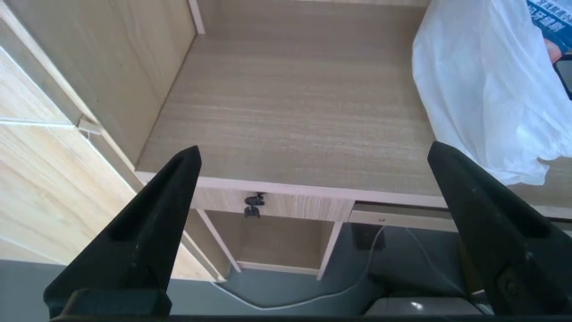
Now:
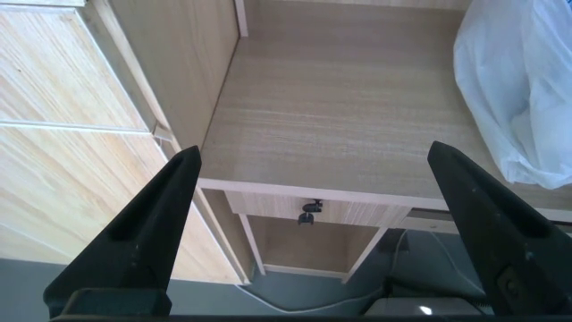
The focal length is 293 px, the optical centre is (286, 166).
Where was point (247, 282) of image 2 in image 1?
[221, 279]
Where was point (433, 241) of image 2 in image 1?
[410, 237]
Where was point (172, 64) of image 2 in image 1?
[99, 59]
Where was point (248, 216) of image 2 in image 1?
[206, 212]
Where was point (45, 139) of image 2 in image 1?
out of view
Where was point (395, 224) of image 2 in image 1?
[344, 217]
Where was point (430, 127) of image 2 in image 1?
[373, 121]
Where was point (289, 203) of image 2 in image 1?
[236, 197]
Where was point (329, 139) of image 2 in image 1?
[272, 133]
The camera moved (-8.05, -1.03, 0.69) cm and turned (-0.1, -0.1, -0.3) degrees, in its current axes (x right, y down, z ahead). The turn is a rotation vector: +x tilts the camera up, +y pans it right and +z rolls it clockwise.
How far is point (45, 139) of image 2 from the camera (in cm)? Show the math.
In image 1: out of view, so can't triangulate
Depth ~ 30.7 cm
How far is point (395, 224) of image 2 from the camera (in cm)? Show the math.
In image 1: (344, 217)
Lens distortion: small
With the camera's turn undone = (344, 217) rotated by (0.1, 0.1, 0.3) degrees = (344, 217)
Shift in x = 344 - 395 = -51 px
Pixels from centre = 344 - 286 = 58 px
Depth = (focal length * move right - pixels from centre * move ahead) / shift = (293 * (-8.05) - 58 * 0.69) / (-51) = (-2358.65 - 40.02) / (-51) = -2398.67 / (-51) = 47.0 cm
